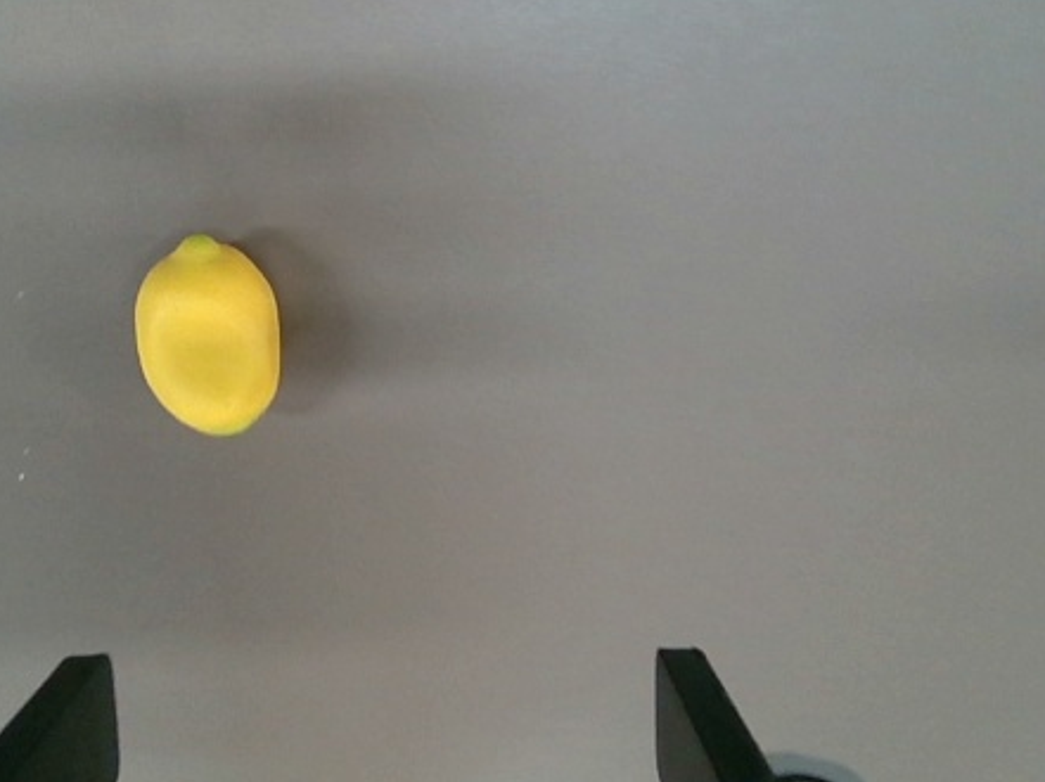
Operator: Ignore everything else; how wide is the lemon (m)? Number only.
Robot: 0.058
Operator: Give me a length estimate for the lemon. (Unit: m) Number only.
Robot: 0.086
Operator: In this picture, how far from the camera is the lemon (m)? Number only.
Robot: 0.380
